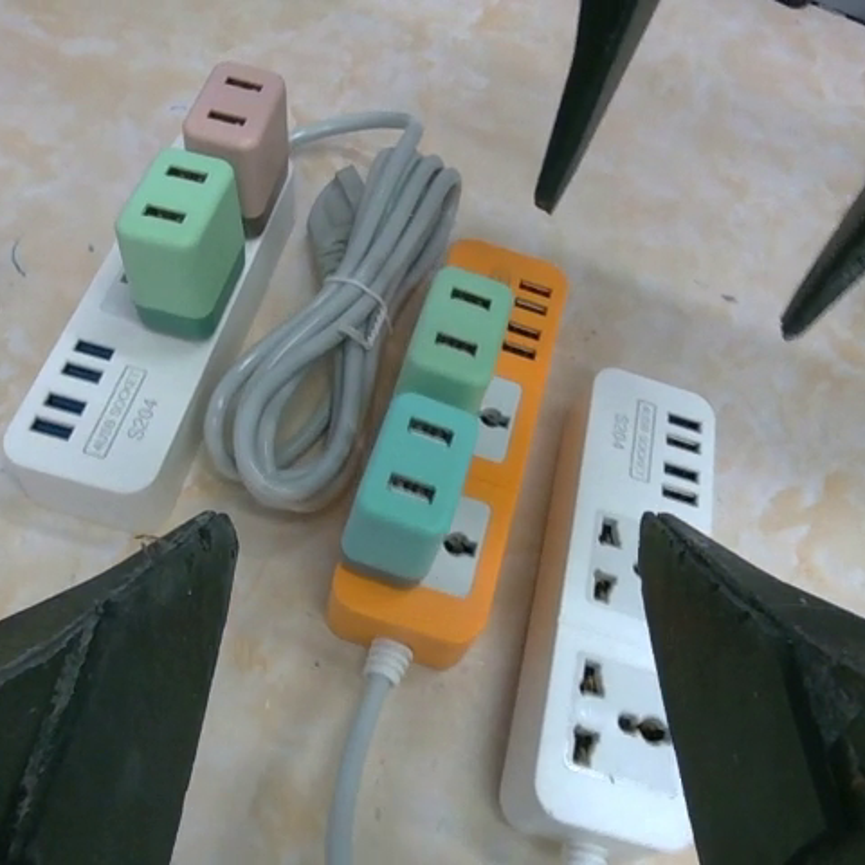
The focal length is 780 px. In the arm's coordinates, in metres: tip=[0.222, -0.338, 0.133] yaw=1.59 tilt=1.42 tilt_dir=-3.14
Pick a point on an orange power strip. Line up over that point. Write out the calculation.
Orange power strip: pixel (424, 617)
Going straight down, the gripper lands at: (392, 669)
Offset right in the picture ≈ 0.008 m
Offset up in the picture ≈ 0.012 m
Picture right, in the arm's axes = (cos(yaw), sin(yaw)) = (cos(1.59), sin(1.59)) = (-0.019, 1.000)
Picture up, in the arm's axes = (-sin(yaw), cos(yaw)) = (-1.000, -0.019)
Move = offset right * picture right + offset up * picture up = 0.008 * (-0.019, 1.000) + 0.012 * (-1.000, -0.019) = (-0.012, 0.008) m
Target = tip + move = (0.222, -0.338) + (-0.012, 0.008) = (0.210, -0.330) m
Distance to move = sqrt((-0.012)^2 + 0.008^2) = 0.014 m
Lined up to begin with (within 0.02 m)? 0.014 < 0.02, so yes
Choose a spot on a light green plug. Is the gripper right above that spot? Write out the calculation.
Light green plug: pixel (467, 307)
Going straight down, the gripper lands at: (392, 669)
Offset right in the picture ≈ 0.015 m
Offset up in the picture ≈ 0.092 m
Picture right, in the arm's axes = (cos(yaw), sin(yaw)) = (cos(1.59), sin(1.59)) = (-0.019, 1.000)
Picture up, in the arm's axes = (-sin(yaw), cos(yaw)) = (-1.000, -0.019)
Move = offset right * picture right + offset up * picture up = 0.015 * (-0.019, 1.000) + 0.092 * (-1.000, -0.019) = (-0.092, 0.013) m
Target = tip + move = (0.222, -0.338) + (-0.092, 0.013) = (0.130, -0.325) m
Distance to move = sqrt((-0.092)^2 + 0.013^2) = 0.093 m
Lined up (within 0.02 m)? 0.093 >= 0.02, so no
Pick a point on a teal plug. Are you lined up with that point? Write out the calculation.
Teal plug: pixel (424, 449)
Going straight down, the gripper lands at: (392, 669)
Offset right in the picture ≈ 0.002 m
Offset up in the picture ≈ 0.042 m
Picture right, in the arm's axes = (cos(yaw), sin(yaw)) = (cos(1.59), sin(1.59)) = (-0.019, 1.000)
Picture up, in the arm's axes = (-sin(yaw), cos(yaw)) = (-1.000, -0.019)
Move = offset right * picture right + offset up * picture up = 0.002 * (-0.019, 1.000) + 0.042 * (-1.000, -0.019) = (-0.042, 0.001) m
Target = tip + move = (0.222, -0.338) + (-0.042, 0.001) = (0.180, -0.337) m
Distance to move = sqrt((-0.042)^2 + 0.001^2) = 0.042 m
Lined up (within 0.02 m)? 0.042 >= 0.02, so no
